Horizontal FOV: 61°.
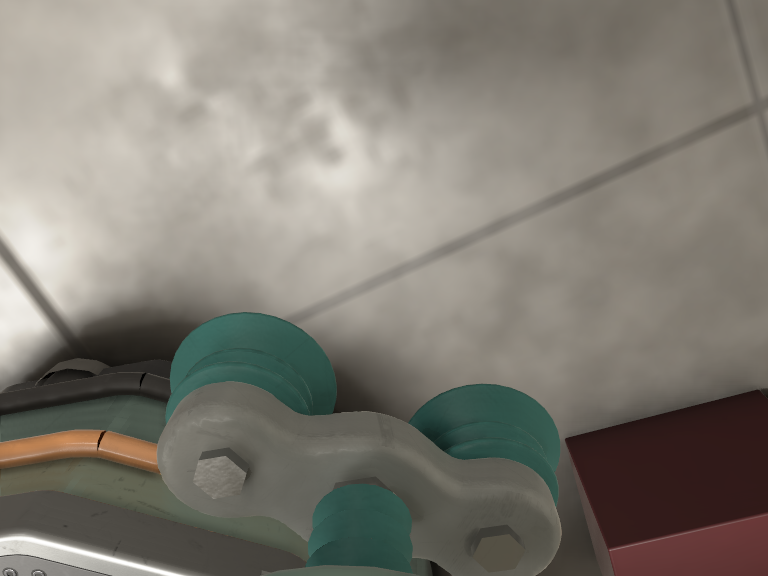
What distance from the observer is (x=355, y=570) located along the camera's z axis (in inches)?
2.50

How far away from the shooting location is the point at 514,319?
0.57 meters

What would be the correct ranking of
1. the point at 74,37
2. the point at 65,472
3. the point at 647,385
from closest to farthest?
the point at 65,472 < the point at 74,37 < the point at 647,385

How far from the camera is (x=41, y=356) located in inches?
23.28

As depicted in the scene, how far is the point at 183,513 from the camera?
0.40 meters

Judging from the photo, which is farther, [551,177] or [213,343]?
[551,177]

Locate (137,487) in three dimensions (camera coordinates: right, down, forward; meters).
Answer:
(-0.156, 0.127, 0.411)

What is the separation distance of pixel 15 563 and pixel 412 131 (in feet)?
1.26

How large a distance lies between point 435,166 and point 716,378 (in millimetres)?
324

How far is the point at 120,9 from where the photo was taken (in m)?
0.48

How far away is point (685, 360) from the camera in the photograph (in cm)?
58.1

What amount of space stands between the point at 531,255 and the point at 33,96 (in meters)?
0.41

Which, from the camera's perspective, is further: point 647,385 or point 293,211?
point 647,385

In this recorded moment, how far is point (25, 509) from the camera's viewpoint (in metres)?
0.36

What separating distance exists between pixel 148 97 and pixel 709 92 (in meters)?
0.43

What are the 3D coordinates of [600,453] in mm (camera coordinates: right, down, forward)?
(194, 148, 580)

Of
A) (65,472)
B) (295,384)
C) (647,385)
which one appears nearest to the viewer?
(295,384)

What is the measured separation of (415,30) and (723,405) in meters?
0.42

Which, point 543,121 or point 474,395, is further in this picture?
point 543,121

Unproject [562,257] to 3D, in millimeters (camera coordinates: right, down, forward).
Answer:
(150, -26, 545)

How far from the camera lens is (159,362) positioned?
544mm

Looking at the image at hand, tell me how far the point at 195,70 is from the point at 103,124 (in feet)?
0.29

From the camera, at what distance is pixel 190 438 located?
0.10 metres
